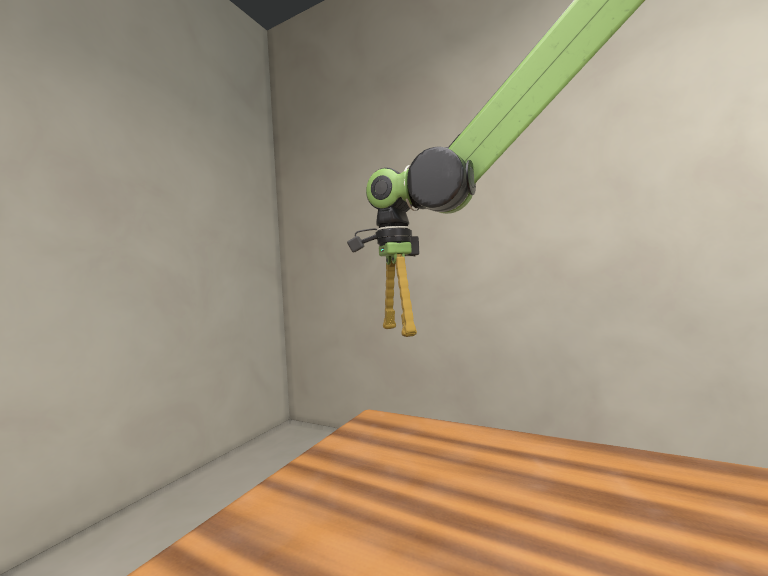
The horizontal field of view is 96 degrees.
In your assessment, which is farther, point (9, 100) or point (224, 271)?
point (224, 271)

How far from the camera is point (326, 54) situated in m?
2.069

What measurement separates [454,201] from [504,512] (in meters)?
0.447

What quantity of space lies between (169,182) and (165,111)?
0.343m

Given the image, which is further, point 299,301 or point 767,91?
point 299,301

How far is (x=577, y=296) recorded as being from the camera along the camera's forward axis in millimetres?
1513

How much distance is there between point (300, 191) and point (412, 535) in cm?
220.0

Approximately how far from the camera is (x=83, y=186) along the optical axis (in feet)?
4.506

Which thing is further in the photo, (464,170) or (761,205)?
(761,205)

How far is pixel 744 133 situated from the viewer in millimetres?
1246

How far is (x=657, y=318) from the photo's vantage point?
1.386 meters

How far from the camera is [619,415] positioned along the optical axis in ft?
4.791

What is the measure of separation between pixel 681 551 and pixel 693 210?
1.575 metres

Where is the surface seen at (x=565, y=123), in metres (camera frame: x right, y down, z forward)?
(0.793, -0.719, 1.506)

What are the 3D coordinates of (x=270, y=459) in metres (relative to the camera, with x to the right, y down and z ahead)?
(-0.596, 0.900, 1.810)

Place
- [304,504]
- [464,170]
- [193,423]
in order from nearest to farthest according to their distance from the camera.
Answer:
[304,504]
[464,170]
[193,423]

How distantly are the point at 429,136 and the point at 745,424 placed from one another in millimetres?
1778

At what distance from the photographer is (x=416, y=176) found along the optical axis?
1.891ft

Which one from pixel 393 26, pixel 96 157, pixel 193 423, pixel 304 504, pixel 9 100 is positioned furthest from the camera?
pixel 393 26

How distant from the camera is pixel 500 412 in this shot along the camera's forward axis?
168.8 centimetres

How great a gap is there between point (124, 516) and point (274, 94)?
2.397m

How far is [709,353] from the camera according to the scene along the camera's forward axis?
1317mm

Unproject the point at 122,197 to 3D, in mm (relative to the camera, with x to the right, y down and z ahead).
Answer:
(-1134, -392, 1494)
